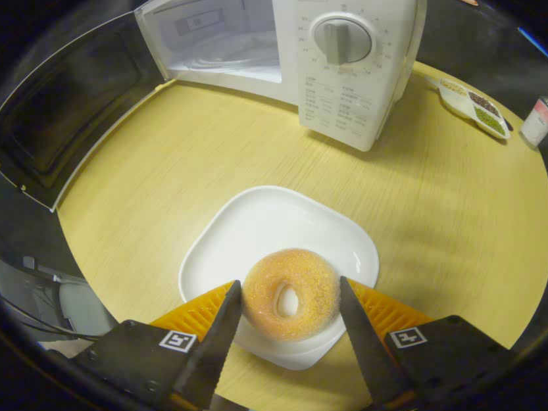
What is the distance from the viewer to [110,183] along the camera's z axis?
0.240 meters

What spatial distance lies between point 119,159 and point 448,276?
448mm

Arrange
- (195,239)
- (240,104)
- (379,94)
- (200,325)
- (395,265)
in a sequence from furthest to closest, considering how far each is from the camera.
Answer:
(240,104) → (195,239) → (395,265) → (379,94) → (200,325)

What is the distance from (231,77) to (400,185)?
0.866 feet

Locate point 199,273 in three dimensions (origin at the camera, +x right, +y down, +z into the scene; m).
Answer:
(-0.066, 0.069, 0.169)

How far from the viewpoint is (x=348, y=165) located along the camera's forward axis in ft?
0.639

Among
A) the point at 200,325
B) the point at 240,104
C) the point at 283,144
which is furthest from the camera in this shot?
the point at 240,104

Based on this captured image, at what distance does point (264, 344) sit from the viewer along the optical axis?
0.132m

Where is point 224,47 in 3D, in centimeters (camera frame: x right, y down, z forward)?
(-10.1, -33.3, 27.5)

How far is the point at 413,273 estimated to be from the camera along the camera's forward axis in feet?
0.453

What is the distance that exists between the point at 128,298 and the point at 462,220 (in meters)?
0.359

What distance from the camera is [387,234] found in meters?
0.158

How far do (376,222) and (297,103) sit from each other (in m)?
0.173

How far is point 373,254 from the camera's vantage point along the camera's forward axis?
14.7 centimetres

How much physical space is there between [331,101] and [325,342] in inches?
8.81

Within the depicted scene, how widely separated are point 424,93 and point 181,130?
15.45 inches

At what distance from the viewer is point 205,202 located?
0.200 m

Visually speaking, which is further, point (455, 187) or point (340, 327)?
point (455, 187)

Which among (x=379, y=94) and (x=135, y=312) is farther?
(x=135, y=312)

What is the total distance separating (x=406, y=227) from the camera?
0.516 feet

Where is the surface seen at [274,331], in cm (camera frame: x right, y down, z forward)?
(-0.2, 9.7, 11.8)

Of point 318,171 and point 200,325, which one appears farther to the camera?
point 318,171

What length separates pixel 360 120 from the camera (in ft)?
0.507
